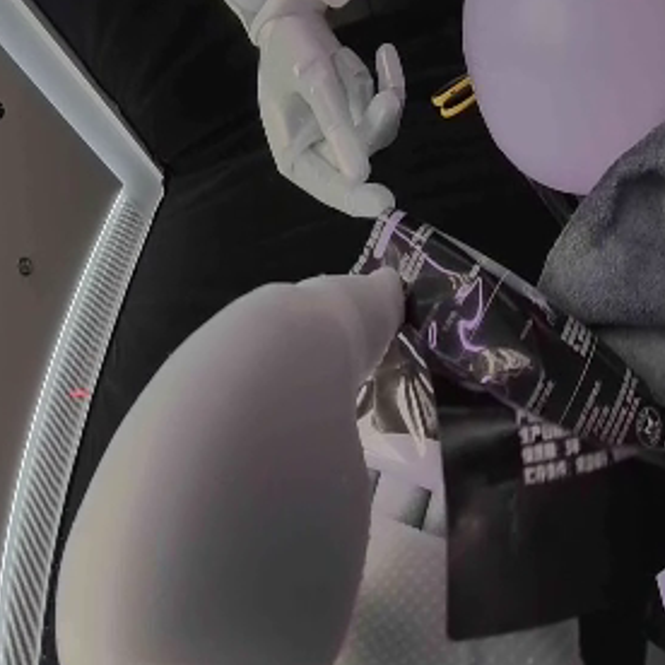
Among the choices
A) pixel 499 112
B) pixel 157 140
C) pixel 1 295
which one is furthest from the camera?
pixel 157 140

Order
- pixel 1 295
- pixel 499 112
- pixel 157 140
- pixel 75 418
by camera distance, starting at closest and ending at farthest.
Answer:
1. pixel 499 112
2. pixel 1 295
3. pixel 75 418
4. pixel 157 140

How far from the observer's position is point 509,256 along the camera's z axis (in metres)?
0.691

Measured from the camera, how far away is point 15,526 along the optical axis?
0.783m

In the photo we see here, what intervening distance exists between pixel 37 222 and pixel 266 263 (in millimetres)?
986

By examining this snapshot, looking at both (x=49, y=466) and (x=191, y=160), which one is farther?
(x=191, y=160)

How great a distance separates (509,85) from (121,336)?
1469 mm

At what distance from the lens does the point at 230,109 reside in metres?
1.311

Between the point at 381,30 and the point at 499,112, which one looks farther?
the point at 381,30

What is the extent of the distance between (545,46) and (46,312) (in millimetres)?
1525

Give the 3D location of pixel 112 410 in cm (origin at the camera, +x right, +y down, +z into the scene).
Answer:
(-86.0, 24.3, 107.5)

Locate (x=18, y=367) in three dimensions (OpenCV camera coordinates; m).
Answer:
(-1.194, 0.096, 0.876)

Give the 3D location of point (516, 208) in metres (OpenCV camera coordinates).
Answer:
(0.458, -0.245, 0.724)

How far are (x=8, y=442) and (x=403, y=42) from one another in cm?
194.3

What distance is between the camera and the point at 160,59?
1.102 metres

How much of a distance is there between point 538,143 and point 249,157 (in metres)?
1.300

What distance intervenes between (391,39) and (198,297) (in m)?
1.068

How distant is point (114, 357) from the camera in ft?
3.881

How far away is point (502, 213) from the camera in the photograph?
28.95 inches

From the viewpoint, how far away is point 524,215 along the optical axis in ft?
2.328

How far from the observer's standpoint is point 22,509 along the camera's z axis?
0.820 meters

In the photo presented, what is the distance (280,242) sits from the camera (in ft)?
3.318
